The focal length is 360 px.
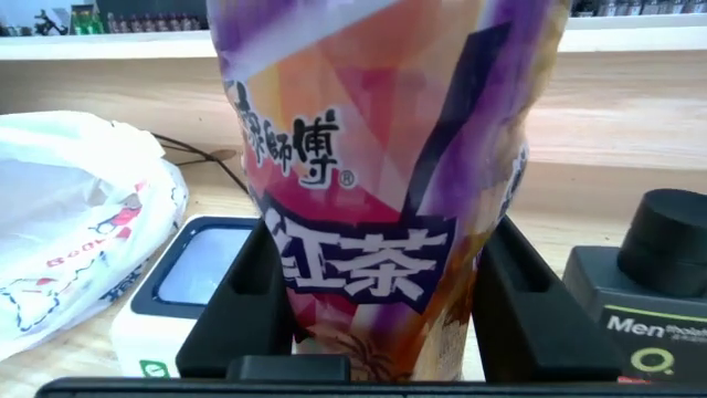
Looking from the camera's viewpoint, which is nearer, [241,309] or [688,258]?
[241,309]

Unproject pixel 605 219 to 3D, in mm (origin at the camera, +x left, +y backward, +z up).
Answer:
(-265, -366, -20)

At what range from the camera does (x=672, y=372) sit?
163 millimetres

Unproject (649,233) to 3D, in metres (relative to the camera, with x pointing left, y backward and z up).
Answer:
(-0.126, -0.149, -0.014)

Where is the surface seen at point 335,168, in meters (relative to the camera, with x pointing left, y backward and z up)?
(0.002, -0.061, 0.005)

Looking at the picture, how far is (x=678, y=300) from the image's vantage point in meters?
0.147

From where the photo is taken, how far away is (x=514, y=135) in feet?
0.212

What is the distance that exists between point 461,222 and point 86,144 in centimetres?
49.1

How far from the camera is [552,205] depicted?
393mm

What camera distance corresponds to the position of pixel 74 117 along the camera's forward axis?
417mm

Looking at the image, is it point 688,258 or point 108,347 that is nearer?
point 688,258

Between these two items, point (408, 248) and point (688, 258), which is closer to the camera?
point (408, 248)

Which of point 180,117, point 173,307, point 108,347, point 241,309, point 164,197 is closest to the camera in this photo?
point 241,309

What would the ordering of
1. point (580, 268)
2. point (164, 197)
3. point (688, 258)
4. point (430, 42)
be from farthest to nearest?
point (164, 197), point (580, 268), point (688, 258), point (430, 42)

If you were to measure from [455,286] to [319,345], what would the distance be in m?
0.034

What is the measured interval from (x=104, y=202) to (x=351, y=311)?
482 mm

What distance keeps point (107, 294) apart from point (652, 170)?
0.608m

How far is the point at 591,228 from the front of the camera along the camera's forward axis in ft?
1.166

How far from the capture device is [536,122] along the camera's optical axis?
467mm

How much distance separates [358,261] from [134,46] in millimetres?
502

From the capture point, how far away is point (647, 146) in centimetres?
43.9

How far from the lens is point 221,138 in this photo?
23.43 inches
